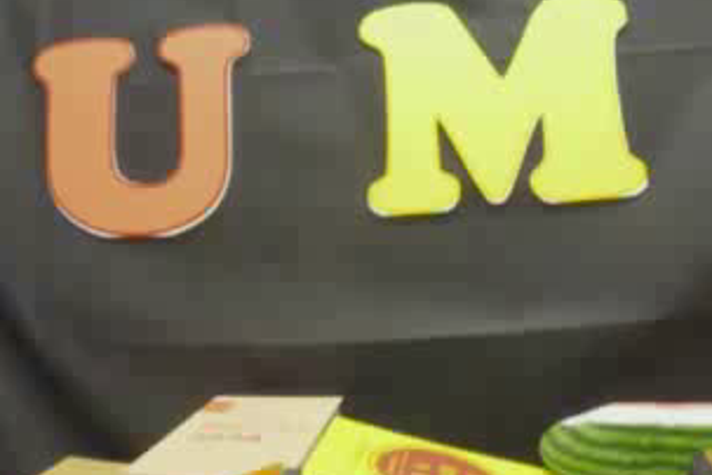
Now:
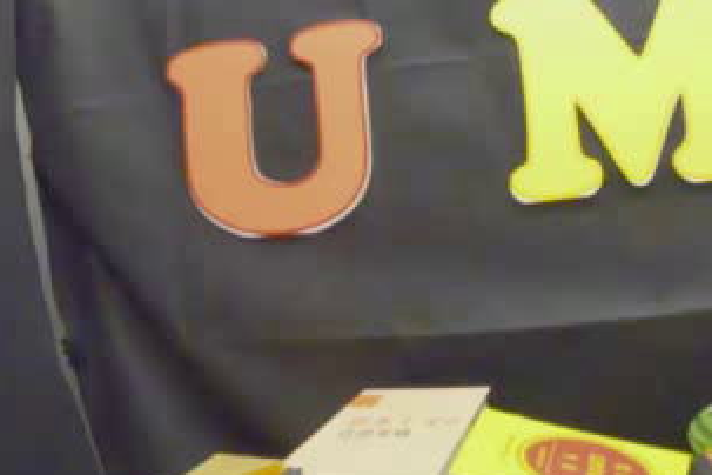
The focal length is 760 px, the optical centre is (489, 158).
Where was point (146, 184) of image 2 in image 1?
[8, 178]
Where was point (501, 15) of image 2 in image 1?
[370, 28]
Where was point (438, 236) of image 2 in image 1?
[293, 245]
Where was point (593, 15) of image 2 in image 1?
[460, 33]
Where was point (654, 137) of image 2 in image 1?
[512, 157]
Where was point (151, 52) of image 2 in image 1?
[22, 45]
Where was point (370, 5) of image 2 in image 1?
[241, 11]
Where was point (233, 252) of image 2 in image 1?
[90, 252]
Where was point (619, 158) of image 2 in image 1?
[476, 176]
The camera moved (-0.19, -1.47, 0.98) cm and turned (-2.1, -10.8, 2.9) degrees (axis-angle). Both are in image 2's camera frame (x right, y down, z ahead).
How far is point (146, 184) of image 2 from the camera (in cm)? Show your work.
In image 1: (8, 178)
Lens distortion: too large to triangulate
Depth by eye ~ 103.4 cm
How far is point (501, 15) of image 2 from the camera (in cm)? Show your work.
In image 1: (370, 28)
Lens distortion: too large to triangulate
Depth by eye ~ 97.3 cm
